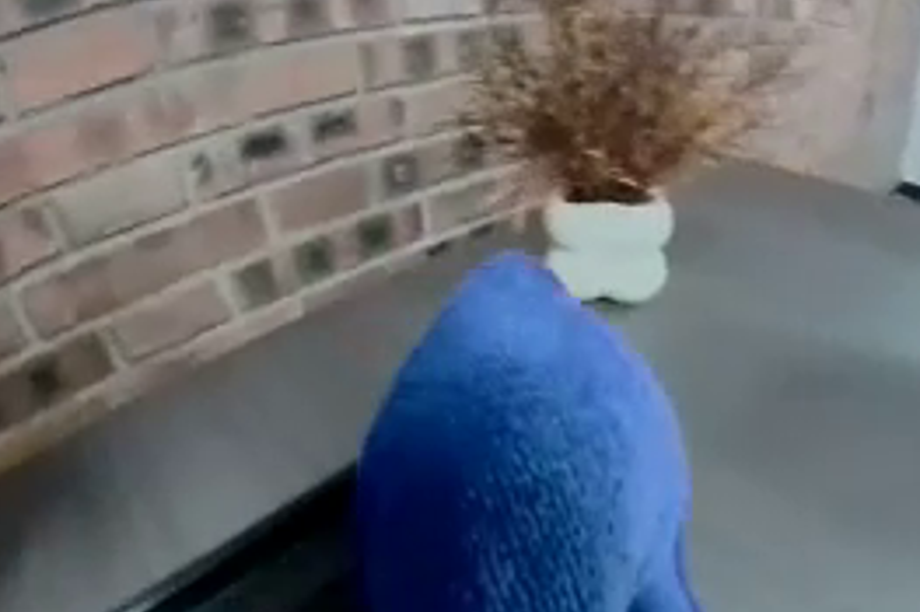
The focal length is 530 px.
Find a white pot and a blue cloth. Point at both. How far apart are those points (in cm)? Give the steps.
White pot: pixel (603, 253), depth ≈ 38.7 cm
Blue cloth: pixel (519, 494), depth ≈ 8.9 cm
Offset in the image plane ≈ 14.4 cm
Depth offset = 38.7 − 8.9 = 29.8 cm
Distance = √(offset in the image plane² + depth offset²) = √(14.4² + 29.8²) = 33.1 cm
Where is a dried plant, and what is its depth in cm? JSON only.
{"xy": [627, 85], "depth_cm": 29.7}
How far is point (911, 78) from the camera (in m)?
2.095
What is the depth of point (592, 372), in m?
0.104
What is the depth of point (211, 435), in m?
0.330
